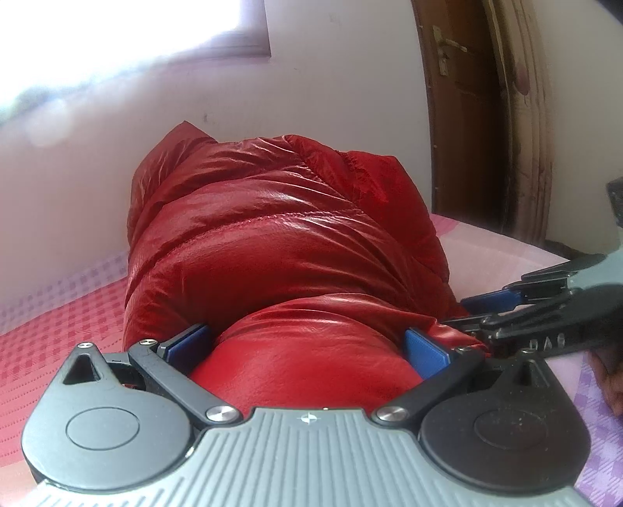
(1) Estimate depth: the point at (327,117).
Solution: Roughly 21.1 in from the viewpoint.
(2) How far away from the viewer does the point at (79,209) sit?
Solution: It's about 13.5 in away.
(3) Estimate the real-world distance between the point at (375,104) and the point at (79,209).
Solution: 24.8 in or so.
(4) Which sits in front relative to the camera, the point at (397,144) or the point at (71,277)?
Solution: The point at (71,277).
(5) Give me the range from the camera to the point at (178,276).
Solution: 5.5 in or so.
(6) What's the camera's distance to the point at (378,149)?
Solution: The depth is 24.8 in.
